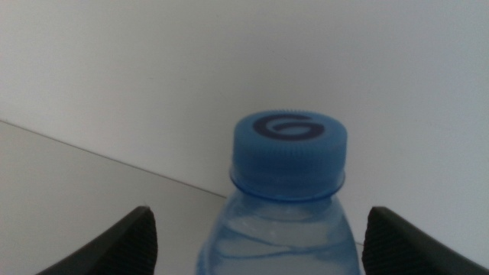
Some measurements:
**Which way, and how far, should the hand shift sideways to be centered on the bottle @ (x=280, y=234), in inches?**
Right 1.1 inches

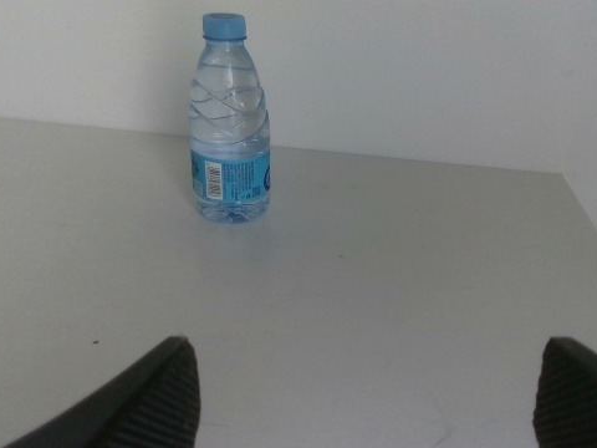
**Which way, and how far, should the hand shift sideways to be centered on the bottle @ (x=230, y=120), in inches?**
Left 3.8 inches

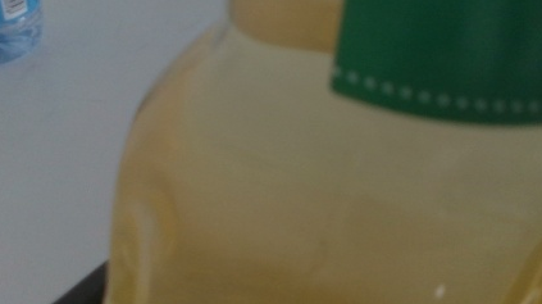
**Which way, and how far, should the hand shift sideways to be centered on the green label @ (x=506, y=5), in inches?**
Right 5.5 inches

